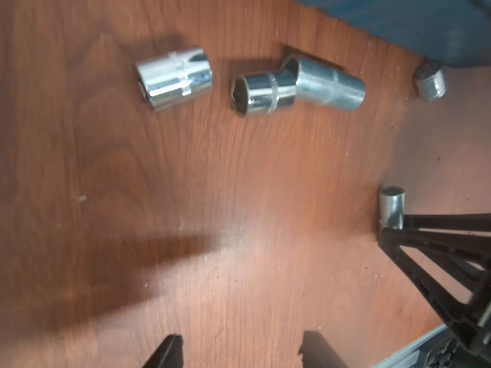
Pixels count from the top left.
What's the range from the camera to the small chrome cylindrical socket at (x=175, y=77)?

8.1 cm.

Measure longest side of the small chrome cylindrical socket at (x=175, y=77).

2.6 cm.

